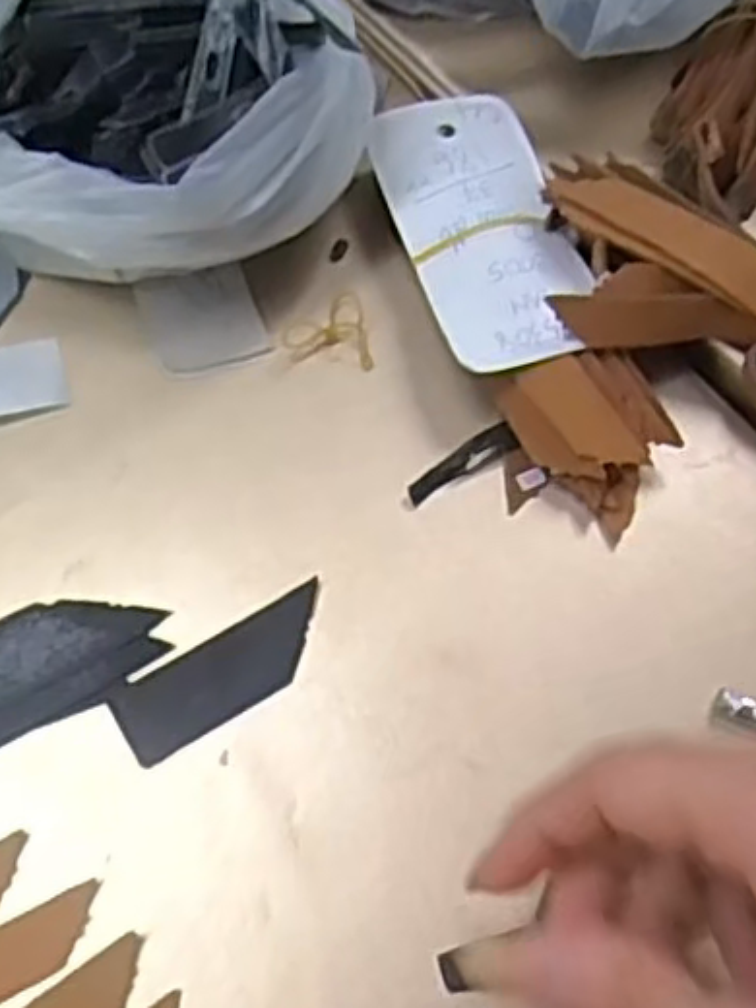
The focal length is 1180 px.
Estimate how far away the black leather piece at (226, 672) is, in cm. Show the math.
Edges: (110, 709), (319, 588)
Actual size ≈ 6.7 cm
Size in the image = √((319 − 110)² + (709 − 588)²) = 241 px
Distance = focal length × actual size / size in the image = 1180 × 6.7 / 241 = 32.8 cm
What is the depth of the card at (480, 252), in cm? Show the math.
Edges: (424, 101), (540, 362)
Actual size ≈ 8.8 cm
Size in the image = √((540 − 424)² + (362 − 101)²) = 286 px
Distance = focal length × actual size / size in the image = 1180 × 8.8 / 286 = 36.3 cm
